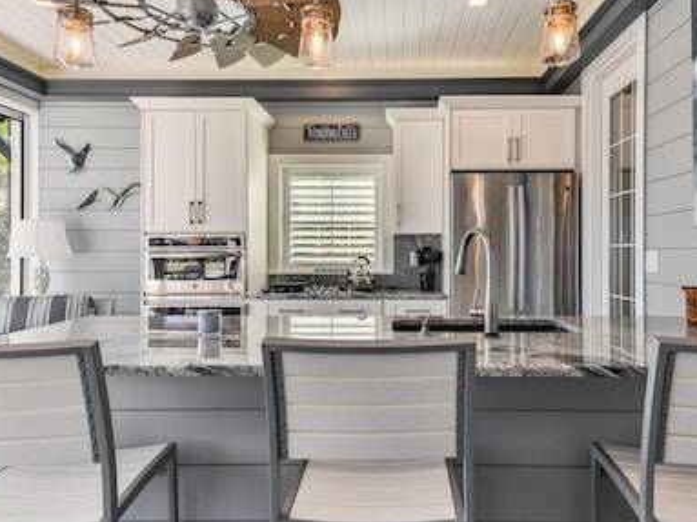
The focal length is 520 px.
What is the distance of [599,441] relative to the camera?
1549 mm

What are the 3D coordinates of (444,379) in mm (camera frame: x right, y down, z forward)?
(216, 260, 1141)

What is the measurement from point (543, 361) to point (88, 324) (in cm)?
179

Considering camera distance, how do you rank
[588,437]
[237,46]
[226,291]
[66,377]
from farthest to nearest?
1. [226,291]
2. [237,46]
3. [588,437]
4. [66,377]

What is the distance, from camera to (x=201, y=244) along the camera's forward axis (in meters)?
4.02

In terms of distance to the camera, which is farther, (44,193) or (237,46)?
(44,193)

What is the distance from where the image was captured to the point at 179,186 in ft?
13.2

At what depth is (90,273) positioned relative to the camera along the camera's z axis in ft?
15.1

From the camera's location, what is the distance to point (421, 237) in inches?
176

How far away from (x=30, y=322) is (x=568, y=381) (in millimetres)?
3735

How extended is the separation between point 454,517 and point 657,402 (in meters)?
0.51

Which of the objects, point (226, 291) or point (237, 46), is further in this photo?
point (226, 291)

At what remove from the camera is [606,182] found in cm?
339

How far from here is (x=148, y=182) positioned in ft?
13.3

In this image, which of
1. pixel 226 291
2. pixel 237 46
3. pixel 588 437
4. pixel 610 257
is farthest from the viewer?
pixel 226 291

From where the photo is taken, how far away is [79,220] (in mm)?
4579

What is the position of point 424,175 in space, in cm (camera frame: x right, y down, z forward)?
(62, -68, 411)

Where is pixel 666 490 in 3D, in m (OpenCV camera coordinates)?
(0.79, 0.56, 1.24)

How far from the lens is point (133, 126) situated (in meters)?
4.55

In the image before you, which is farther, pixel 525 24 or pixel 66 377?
pixel 525 24

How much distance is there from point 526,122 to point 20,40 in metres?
3.73

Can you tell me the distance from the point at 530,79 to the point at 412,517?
3844 millimetres

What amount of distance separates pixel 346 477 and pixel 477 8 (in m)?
2.91
